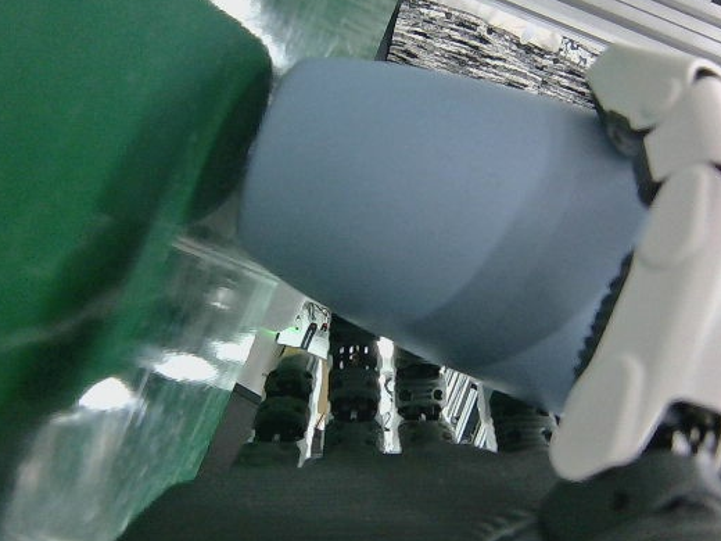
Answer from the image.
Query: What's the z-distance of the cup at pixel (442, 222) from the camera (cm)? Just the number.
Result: 19.7
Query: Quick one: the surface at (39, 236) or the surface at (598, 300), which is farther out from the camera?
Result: surface at (598, 300)
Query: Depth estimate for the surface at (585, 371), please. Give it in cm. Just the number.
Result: 11.4
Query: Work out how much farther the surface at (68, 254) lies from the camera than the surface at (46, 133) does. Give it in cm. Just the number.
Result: 2.0
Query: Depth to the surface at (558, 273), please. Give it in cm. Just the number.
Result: 19.6
